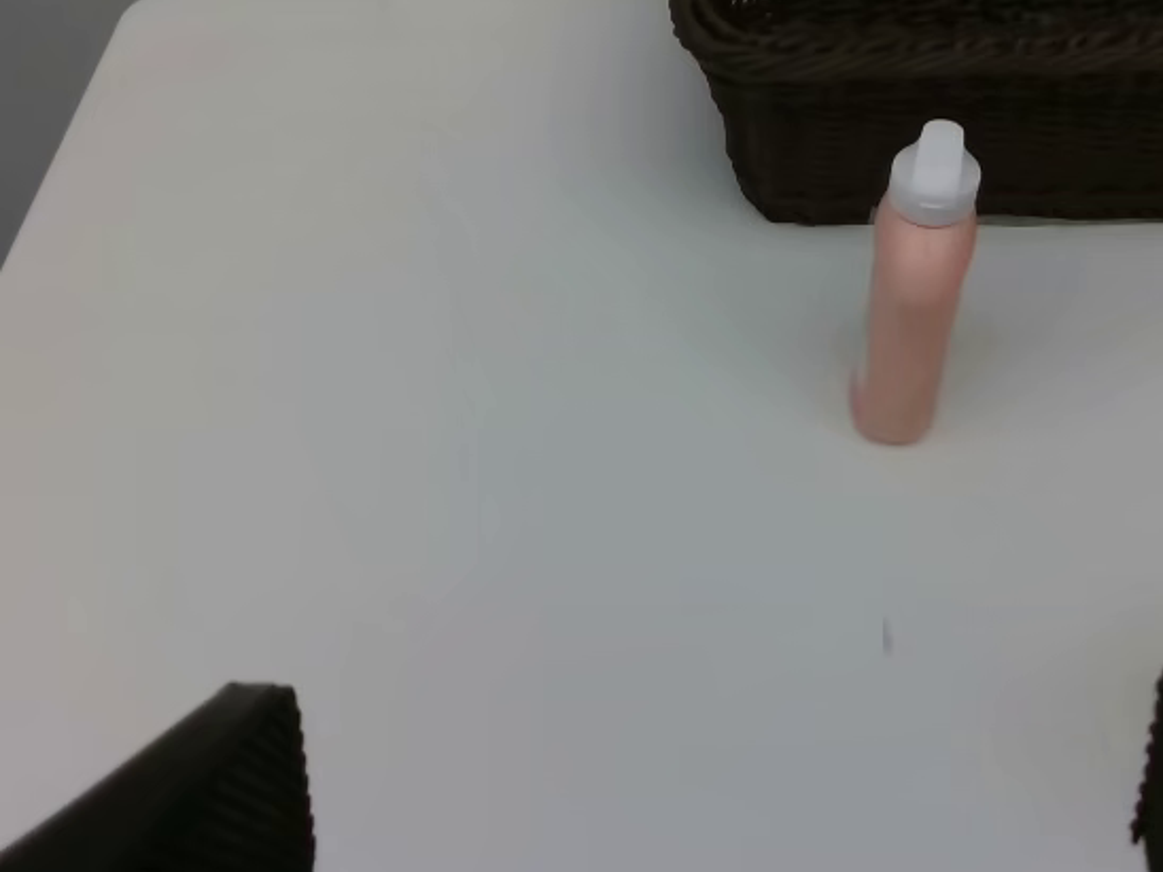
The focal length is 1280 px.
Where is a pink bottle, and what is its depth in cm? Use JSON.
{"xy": [926, 213], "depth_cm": 39.2}
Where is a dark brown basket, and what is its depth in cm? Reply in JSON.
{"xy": [1138, 49], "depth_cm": 45.7}
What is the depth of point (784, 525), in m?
0.444
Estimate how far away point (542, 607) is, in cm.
42.2
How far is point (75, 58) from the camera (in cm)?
72.9
